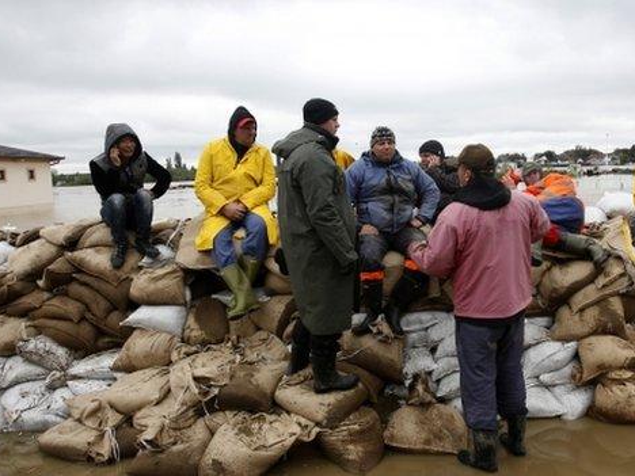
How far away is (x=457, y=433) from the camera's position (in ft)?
9.87

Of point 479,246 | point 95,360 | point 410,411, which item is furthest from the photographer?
point 95,360

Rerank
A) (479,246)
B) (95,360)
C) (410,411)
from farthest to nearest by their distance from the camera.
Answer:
(95,360)
(410,411)
(479,246)

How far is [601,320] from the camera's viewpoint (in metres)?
3.39

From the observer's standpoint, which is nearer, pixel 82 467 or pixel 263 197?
pixel 82 467

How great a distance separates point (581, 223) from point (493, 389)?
1755 millimetres

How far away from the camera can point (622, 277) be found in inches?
137

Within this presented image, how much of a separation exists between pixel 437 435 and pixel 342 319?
86 cm

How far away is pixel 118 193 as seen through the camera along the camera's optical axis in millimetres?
4145

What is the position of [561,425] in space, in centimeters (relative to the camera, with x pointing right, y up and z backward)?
(145, -112, -318)

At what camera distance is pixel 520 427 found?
2882 millimetres

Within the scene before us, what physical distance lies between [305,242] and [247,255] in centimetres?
97

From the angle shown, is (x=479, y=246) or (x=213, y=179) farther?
(x=213, y=179)

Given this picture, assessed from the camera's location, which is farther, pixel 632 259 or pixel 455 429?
pixel 632 259

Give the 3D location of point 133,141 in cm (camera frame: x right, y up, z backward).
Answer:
(-141, 74, -413)

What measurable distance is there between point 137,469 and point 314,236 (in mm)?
1574

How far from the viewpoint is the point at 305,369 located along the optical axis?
330 cm

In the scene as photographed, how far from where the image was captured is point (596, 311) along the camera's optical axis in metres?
3.43

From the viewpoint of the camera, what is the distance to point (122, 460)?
3094mm

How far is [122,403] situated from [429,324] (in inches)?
79.5

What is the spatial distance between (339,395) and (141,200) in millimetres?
2170

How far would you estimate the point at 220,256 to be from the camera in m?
3.70

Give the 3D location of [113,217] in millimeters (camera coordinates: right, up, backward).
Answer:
(-1520, 152, -4002)
